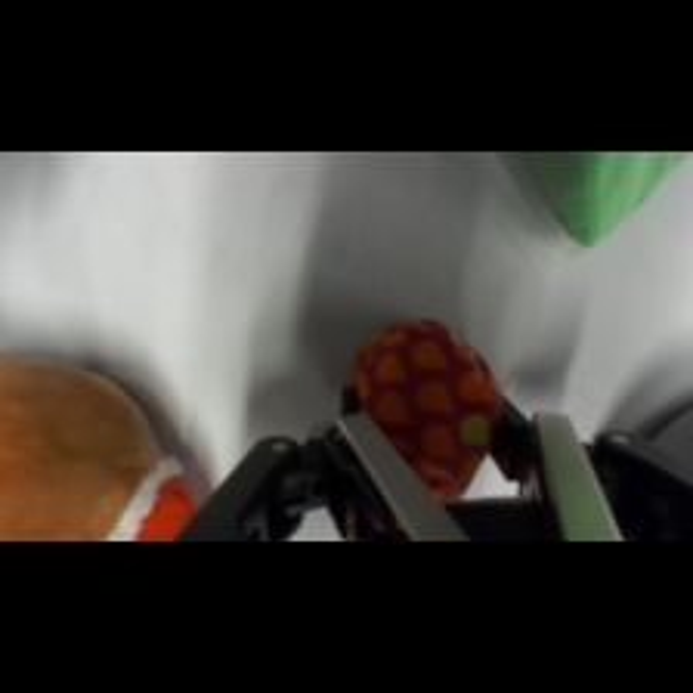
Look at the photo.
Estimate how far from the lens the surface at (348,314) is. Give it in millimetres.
163mm.
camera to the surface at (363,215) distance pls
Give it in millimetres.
154mm.
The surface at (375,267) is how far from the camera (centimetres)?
16.0cm.
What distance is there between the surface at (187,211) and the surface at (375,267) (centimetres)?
7.9cm.
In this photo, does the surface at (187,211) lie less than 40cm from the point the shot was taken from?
Yes.
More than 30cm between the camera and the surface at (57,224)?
No.
